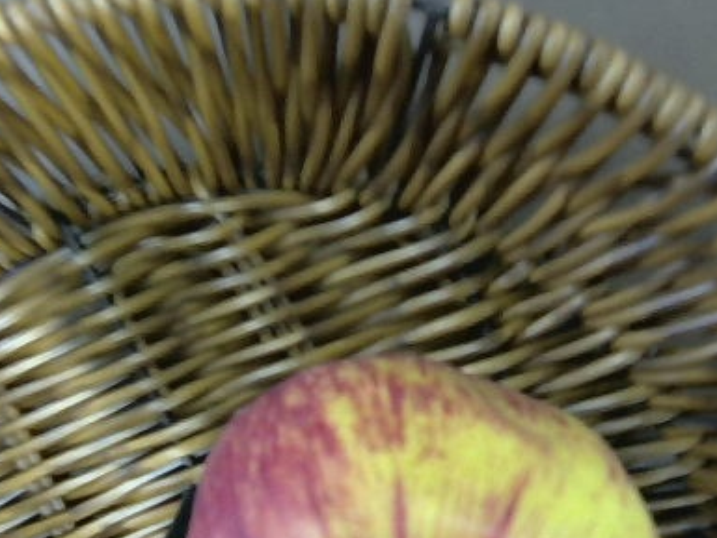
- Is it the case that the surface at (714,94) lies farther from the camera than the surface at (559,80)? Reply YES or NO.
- YES
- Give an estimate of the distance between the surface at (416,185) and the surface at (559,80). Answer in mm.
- 39 millimetres
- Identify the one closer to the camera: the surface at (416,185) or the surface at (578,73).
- The surface at (578,73)
